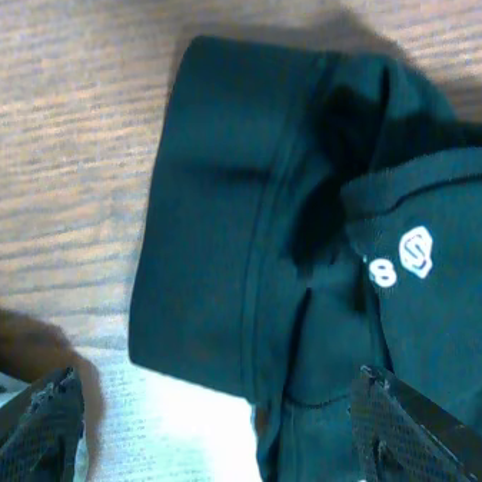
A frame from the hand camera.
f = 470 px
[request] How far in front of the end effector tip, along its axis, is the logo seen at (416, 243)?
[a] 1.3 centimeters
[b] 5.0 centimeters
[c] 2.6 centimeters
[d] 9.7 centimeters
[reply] d
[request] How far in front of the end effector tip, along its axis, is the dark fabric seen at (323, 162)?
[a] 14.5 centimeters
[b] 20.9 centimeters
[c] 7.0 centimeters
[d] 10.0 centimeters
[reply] a
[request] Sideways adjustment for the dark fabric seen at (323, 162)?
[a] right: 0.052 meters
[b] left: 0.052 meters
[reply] a
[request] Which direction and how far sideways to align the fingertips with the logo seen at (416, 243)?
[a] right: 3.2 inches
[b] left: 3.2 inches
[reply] a
